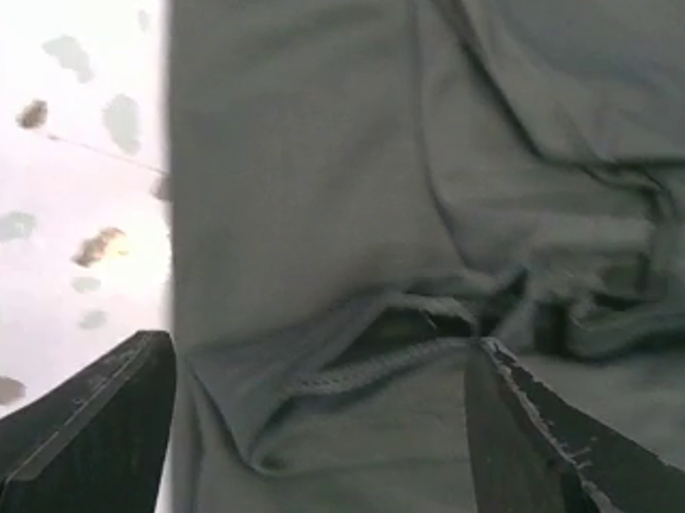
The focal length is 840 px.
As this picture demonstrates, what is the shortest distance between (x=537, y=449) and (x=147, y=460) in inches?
2.52

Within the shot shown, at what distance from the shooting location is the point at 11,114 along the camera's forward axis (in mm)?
262

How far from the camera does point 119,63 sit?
272mm

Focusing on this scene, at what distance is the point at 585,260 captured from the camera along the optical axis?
29.9 cm

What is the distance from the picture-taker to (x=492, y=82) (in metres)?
0.31

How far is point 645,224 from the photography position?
312 millimetres

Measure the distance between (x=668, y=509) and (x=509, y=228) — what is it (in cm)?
22.6

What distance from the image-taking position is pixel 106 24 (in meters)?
0.27

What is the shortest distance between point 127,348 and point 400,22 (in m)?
0.20

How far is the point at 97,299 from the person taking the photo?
0.27 metres

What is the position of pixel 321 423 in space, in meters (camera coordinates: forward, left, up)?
(0.274, 0.007, -0.054)

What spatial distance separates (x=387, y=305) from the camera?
272mm

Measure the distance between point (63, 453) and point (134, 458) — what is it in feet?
0.10

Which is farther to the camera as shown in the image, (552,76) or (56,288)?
(552,76)

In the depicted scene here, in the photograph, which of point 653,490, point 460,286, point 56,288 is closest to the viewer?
point 653,490

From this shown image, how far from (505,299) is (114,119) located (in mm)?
145

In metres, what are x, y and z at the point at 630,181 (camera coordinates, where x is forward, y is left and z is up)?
(0.313, -0.109, 0.029)

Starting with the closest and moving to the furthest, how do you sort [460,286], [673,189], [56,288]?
[56,288] < [460,286] < [673,189]

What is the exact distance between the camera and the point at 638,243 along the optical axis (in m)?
0.31

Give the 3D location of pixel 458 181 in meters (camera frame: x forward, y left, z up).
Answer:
(0.299, -0.042, 0.027)

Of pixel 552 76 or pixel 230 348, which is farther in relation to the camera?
pixel 552 76

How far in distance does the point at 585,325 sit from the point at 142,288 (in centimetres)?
15.1

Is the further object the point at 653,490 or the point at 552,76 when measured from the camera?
the point at 552,76
